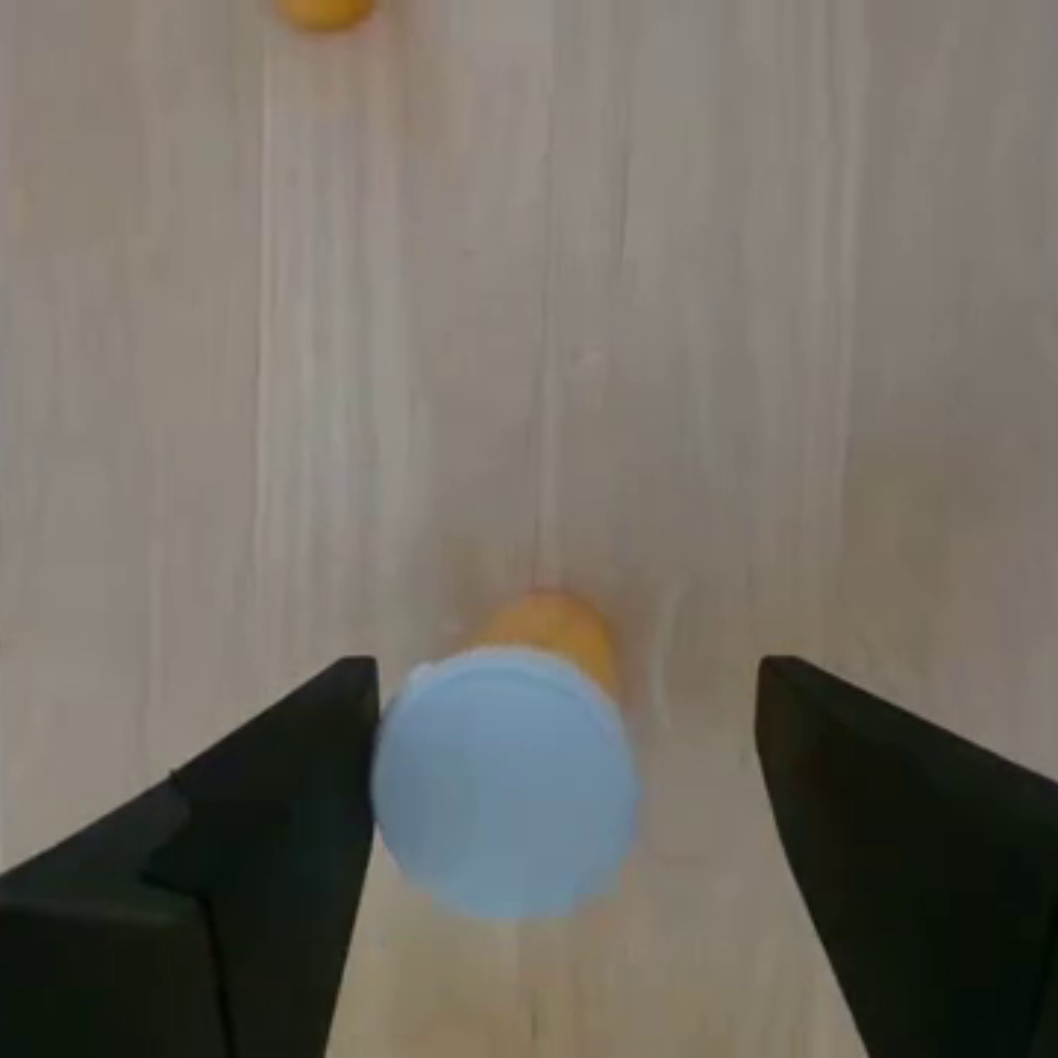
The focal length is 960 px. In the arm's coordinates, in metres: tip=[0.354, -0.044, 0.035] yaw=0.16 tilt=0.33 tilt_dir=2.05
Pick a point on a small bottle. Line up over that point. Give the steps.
Small bottle: pixel (509, 771)
Going straight down, the gripper lands at: (574, 703)
Offset right in the image ≈ -0.007 m
Offset up in the image ≈ -0.003 m
Image right, in the arm's axes = (cos(yaw), sin(yaw)) = (cos(0.16), sin(0.16)) = (0.987, 0.159)
Image up, in the arm's axes = (-sin(yaw), cos(yaw)) = (-0.159, 0.987)
Move = offset right × image right + offset up × image up = -0.007 × (0.987, 0.159) + (-0.003) × (-0.159, 0.987) = (-0.006, -0.004) m
Goal = tip + move = (0.354, -0.044) + (-0.006, -0.004) = (0.348, -0.048) m
Length of the move = √((-0.006)² + (-0.004)²) = 0.007 m
Already lined up (within 0.02 m)? 0.007 < 0.02, so yes
